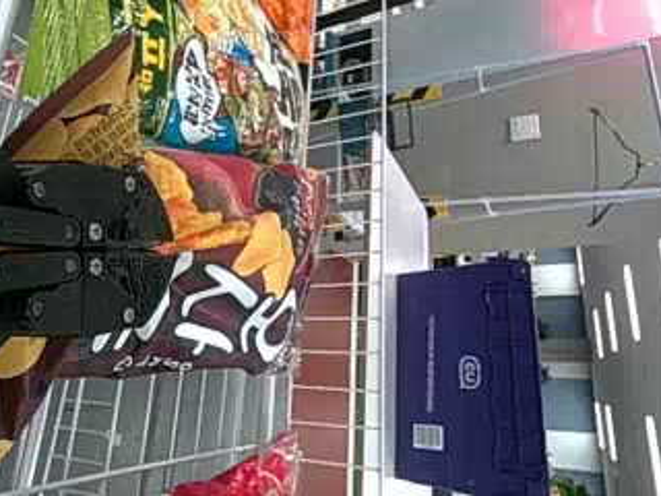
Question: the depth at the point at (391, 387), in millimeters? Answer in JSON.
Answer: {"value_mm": 1087}

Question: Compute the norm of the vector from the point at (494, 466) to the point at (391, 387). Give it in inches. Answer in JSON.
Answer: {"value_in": 10.7}

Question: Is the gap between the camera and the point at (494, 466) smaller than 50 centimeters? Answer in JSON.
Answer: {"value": false}

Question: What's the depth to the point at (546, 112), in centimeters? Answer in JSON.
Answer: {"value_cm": 202.9}

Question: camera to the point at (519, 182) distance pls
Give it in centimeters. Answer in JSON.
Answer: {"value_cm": 202.2}

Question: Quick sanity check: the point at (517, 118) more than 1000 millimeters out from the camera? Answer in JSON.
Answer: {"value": true}

